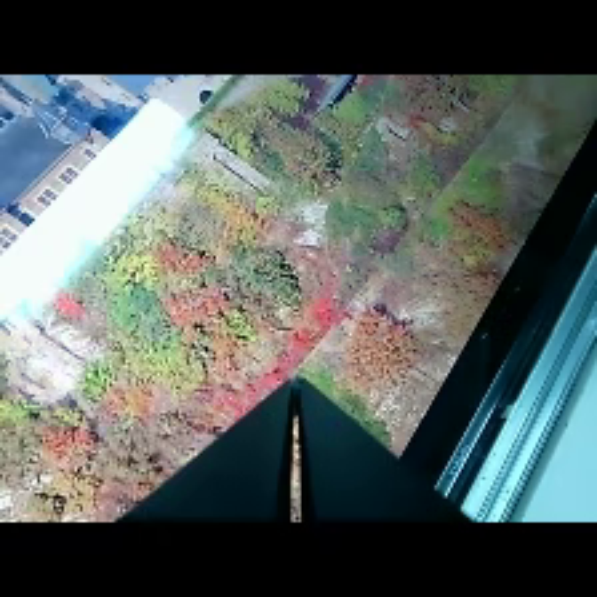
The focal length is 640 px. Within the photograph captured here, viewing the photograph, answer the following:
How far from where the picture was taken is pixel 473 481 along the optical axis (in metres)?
0.522

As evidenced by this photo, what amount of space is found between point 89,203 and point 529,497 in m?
0.425

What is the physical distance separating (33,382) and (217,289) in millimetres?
152

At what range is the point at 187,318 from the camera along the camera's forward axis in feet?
1.622

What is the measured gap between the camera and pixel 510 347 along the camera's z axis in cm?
55.2

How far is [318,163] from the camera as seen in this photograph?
550 millimetres

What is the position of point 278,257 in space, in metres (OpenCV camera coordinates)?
(0.000, -0.042, 0.522)

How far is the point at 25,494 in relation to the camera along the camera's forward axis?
44.3cm

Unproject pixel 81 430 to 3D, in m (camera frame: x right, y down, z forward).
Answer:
(-0.142, 0.088, 0.460)

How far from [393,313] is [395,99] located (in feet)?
0.659

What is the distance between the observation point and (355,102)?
0.573m

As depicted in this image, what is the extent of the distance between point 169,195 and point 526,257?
1.043 feet

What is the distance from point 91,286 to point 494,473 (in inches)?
14.02

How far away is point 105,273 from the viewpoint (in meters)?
0.490

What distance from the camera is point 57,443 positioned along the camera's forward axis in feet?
1.492

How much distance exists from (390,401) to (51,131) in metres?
0.345

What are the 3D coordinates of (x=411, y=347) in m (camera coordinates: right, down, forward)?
(0.110, 0.032, 0.527)

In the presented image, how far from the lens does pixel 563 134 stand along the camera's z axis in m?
0.611
